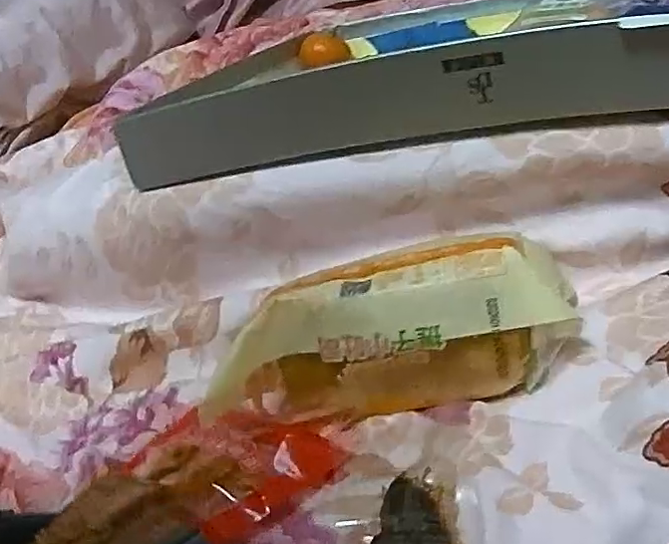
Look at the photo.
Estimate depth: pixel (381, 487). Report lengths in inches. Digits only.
9.9
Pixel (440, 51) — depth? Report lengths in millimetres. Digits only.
272
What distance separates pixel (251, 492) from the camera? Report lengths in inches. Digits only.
10.1
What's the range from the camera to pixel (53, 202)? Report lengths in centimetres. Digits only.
40.6
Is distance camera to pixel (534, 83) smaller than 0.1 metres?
no
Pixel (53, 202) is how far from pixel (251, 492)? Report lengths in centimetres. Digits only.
23.3
